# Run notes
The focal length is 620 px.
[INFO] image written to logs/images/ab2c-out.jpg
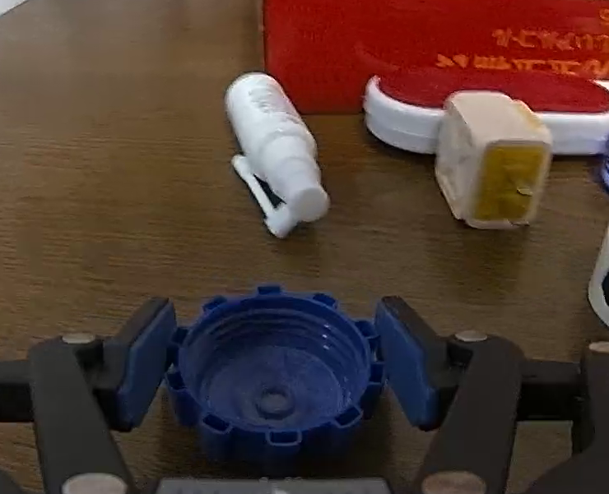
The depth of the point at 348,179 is 259 mm.
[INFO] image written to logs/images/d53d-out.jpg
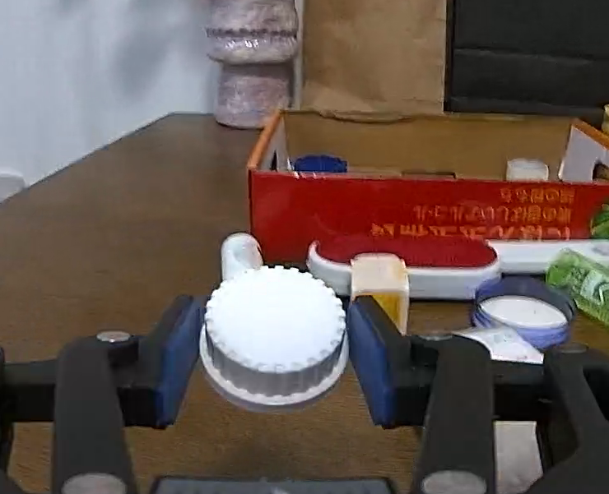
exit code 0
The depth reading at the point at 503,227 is 432 mm.
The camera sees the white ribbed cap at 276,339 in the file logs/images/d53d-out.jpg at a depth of 135 mm.
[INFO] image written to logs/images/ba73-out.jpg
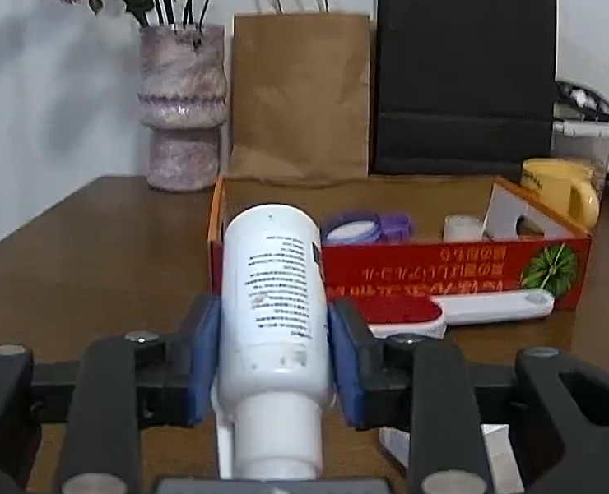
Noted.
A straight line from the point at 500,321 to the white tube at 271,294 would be 401 mm long.
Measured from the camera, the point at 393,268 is 481 mm away.
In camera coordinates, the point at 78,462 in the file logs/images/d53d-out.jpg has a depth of 68 mm.
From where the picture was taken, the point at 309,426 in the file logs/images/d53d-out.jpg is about 292 mm away.
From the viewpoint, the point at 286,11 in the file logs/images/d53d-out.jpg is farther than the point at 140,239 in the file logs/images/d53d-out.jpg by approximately 304 mm.
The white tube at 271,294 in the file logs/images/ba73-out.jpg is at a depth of 140 mm.
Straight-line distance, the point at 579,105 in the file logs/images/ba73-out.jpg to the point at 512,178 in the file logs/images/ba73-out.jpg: 150 mm.
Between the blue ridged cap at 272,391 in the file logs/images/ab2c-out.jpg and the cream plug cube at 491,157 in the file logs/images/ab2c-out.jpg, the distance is 120 mm.
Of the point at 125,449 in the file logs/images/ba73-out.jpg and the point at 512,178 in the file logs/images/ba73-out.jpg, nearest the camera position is the point at 125,449 in the file logs/images/ba73-out.jpg.
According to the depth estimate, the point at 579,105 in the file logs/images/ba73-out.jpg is 811 mm from the camera.
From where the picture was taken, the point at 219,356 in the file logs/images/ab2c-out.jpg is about 147 mm away.
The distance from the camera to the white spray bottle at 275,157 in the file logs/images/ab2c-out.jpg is 232 mm.
